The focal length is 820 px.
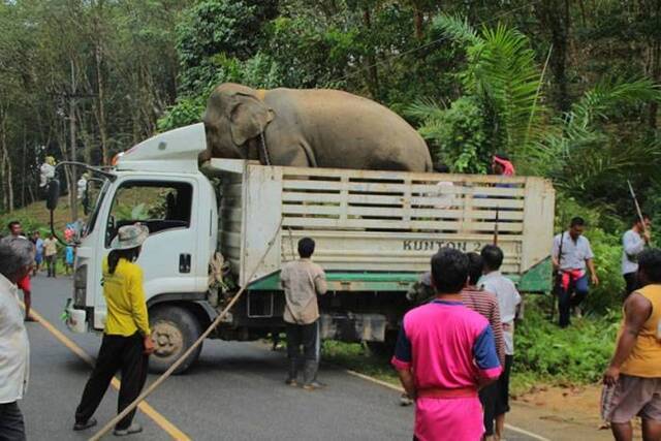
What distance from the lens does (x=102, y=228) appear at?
9.00 metres

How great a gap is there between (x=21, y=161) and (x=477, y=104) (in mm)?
48410

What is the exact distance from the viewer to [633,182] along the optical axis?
51.0ft

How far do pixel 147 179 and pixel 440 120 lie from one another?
20.0ft

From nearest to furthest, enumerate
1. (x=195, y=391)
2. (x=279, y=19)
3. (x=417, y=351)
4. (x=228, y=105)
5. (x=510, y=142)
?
(x=417, y=351) → (x=195, y=391) → (x=228, y=105) → (x=510, y=142) → (x=279, y=19)

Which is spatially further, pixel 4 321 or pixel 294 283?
pixel 294 283

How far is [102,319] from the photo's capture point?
8867 millimetres

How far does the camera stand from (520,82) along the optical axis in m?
12.3

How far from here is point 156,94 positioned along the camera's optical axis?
3716 centimetres

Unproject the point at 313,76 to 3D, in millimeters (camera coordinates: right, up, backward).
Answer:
(-405, 3414, -19516)

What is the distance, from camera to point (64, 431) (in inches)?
268

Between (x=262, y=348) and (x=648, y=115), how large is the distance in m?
11.2

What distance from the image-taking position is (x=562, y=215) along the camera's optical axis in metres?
12.6

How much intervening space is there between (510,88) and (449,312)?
8.99 metres

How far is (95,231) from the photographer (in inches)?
355

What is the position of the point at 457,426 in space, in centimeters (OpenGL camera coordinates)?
(60, -97, -387)

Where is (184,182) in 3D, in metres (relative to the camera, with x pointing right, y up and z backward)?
(-1.64, 0.43, -9.23)

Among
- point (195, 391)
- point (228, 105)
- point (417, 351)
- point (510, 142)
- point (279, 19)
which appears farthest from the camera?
point (279, 19)

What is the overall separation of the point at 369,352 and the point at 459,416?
745 cm

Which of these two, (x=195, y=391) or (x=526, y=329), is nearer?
(x=195, y=391)

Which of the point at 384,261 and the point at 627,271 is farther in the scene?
the point at 627,271

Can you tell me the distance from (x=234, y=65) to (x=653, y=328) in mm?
15003

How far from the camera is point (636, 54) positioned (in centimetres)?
1922
